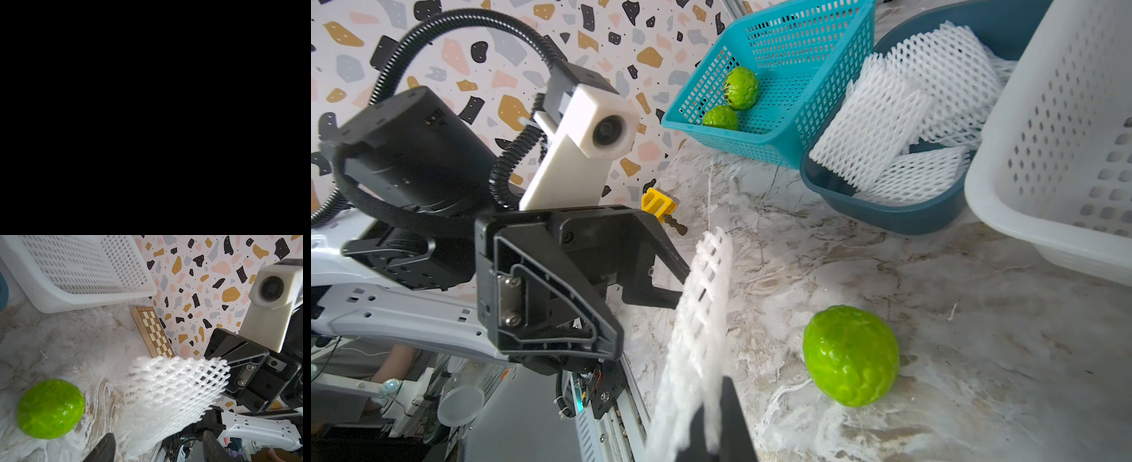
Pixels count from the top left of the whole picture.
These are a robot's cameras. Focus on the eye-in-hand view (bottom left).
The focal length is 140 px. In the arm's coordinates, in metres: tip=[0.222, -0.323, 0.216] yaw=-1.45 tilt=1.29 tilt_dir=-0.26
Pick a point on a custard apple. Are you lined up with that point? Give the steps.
Custard apple: pixel (50, 409)
Spot straight below the gripper: (50, 454)
Gap right in the picture ≈ -0.039 m
Gap up in the picture ≈ 0.037 m
Picture right, in the arm's axes = (cos(yaw), sin(yaw)) = (cos(-1.45), sin(-1.45)) = (0.121, -0.993)
Picture up, in the arm's axes = (-sin(yaw), cos(yaw)) = (0.993, 0.121)
Move = gap right · picture right + gap up · picture up = -0.039 · (0.121, -0.993) + 0.037 · (0.993, 0.121) = (0.032, 0.043) m
New position = tip + move = (0.222, -0.323) + (0.032, 0.043) = (0.254, -0.280) m
Distance to move = √(0.032² + 0.043²) = 0.054 m
Lined up (within 0.02 m)? 0.054 ≥ 0.02, so no
